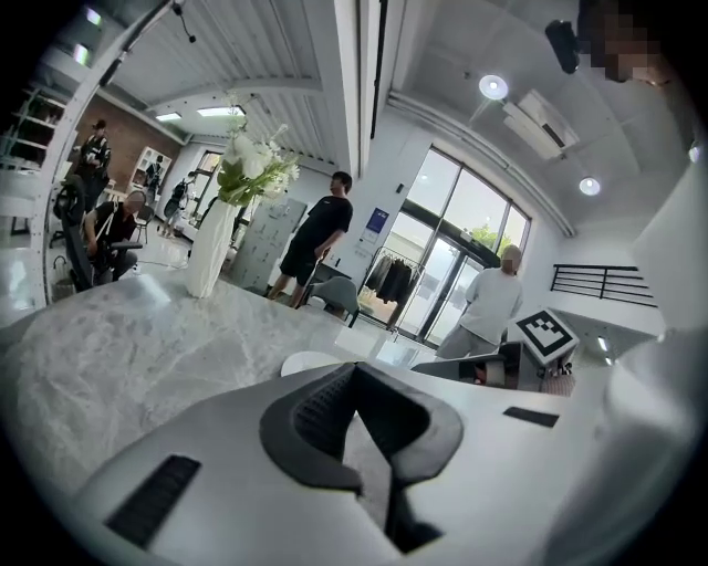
Q: Pick the nearer of the point at (311, 362) and the point at (387, 145).
A: point at (311, 362)
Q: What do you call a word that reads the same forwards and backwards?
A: A palindrome
Q: Ranking the point at (383, 194) and the point at (238, 333) by distance from the camera, which comes out farther?
A: point at (383, 194)
Q: nearer the camera? the point at (260, 239) or the point at (381, 244)
A: point at (260, 239)
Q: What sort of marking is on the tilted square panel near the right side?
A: It has a blocky black-and-white pattern, like a printed square marker code.
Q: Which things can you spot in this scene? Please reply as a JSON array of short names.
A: ["vase", "flowers", "marbled table", "people", "clothes rack", "glass doors", "chair", "ceiling lights", "black-and-white marker", "gripper", "railing"]
Q: If I drew a straight line from the point at (391, 187) to the point at (381, 244), how long would it be, in m? A rough figure will do. Leave out the unit.
A: 1.2
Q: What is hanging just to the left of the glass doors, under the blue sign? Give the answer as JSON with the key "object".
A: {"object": "dark clothes on a rack"}
